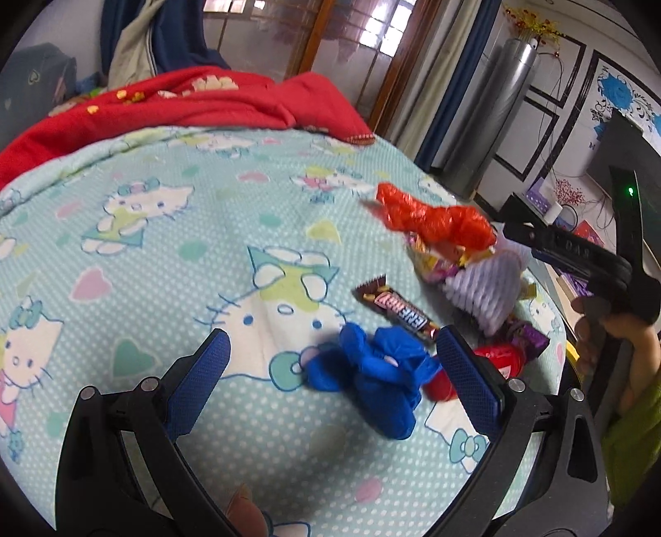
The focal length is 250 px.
Looking at the brown chocolate bar wrapper at column 397, row 310 and the crumpled blue wad at column 371, row 376, what sits nearer the lens is the crumpled blue wad.
Of point column 203, row 354 and the cartoon-cat bedsheet at column 165, row 256, the one nearer the lens is point column 203, row 354.
Seen from the camera, of point column 407, row 79 and point column 289, row 244 the further one is point column 407, row 79.
The scene depth at point column 215, row 121 is 326 mm.
Comparing how far point column 513, row 361 and point column 493, row 256 are from the camera, the nearer is point column 513, row 361.
Point column 412, row 223 sits 269 mm from the camera.
